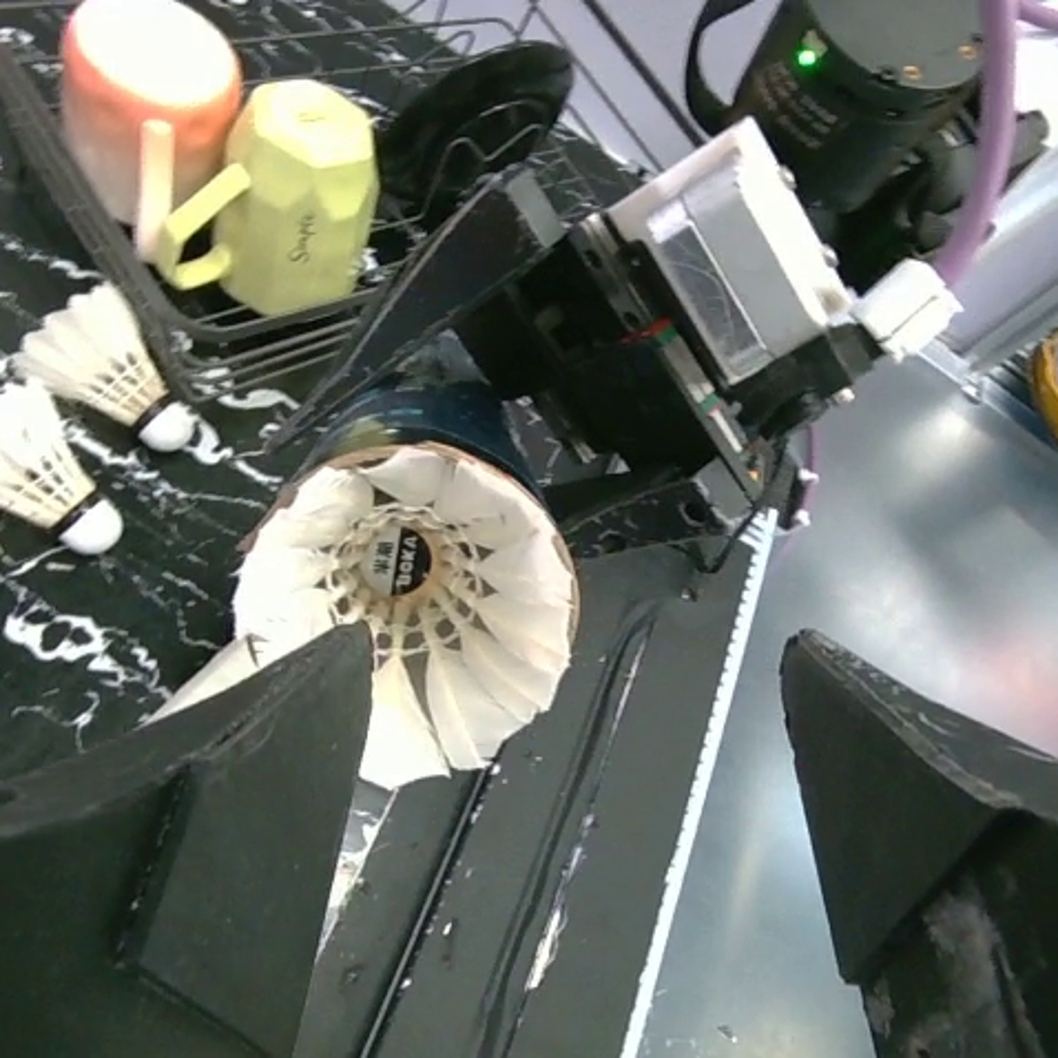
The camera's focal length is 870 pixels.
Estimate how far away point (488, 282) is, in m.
0.23
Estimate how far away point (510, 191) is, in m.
0.21
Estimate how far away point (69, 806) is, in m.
0.07
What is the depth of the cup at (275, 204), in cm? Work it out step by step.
Real size ≈ 12.6 cm
Opposite edges: (244, 304), (314, 82)
Size in the image = √((314 - 244)² + (304 - 82)²) = 233 px
Depth = focal length × real size / size in the image = 870 × 12.6 / 233 = 47.0 cm
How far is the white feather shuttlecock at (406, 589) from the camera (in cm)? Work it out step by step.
Real size ≈ 6.6 cm
Opposite edges: (307, 476), (525, 725)
Size in the image = √((525 - 307)² + (725 - 476)²) = 331 px
Depth = focal length × real size / size in the image = 870 × 6.6 / 331 = 17.3 cm
